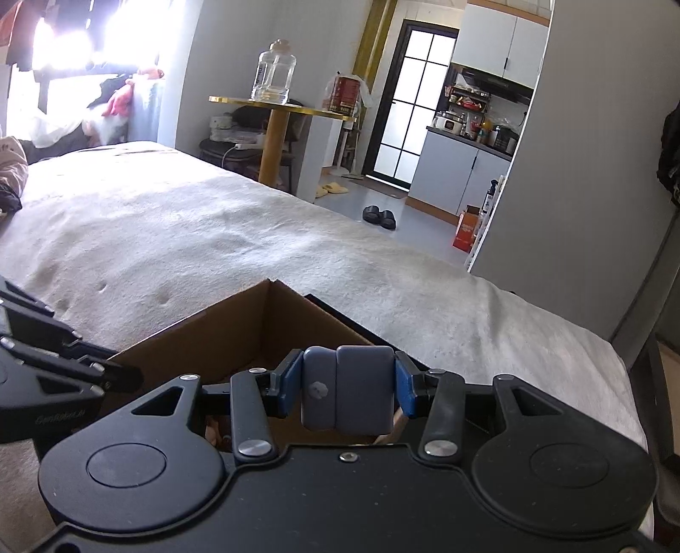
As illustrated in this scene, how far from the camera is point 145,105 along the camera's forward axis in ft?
5.27

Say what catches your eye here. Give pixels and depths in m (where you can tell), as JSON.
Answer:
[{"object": "box", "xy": [238, 336], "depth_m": 0.258}, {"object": "gold side table", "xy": [281, 111]}, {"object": "grey-blue rounded case", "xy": [347, 391], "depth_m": 0.118}]

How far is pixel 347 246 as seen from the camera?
629 mm

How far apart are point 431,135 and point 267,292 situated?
2608 millimetres

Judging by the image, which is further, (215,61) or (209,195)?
(215,61)

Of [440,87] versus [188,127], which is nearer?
[188,127]

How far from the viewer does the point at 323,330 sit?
242mm

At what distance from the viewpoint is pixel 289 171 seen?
1.73 meters

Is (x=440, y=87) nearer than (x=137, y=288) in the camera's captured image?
No

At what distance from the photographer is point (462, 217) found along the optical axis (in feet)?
6.68

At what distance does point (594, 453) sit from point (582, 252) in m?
1.56

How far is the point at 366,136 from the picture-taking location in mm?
3084

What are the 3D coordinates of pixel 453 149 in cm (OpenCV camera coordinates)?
(85.8, -107.5, 237.8)

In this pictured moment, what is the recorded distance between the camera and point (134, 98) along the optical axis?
1.64 m

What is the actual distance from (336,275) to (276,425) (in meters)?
0.32

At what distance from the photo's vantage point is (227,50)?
130.7 cm

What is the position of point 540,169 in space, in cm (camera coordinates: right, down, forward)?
(86.2, -49.6, 118.4)

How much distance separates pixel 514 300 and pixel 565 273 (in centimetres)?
97.3
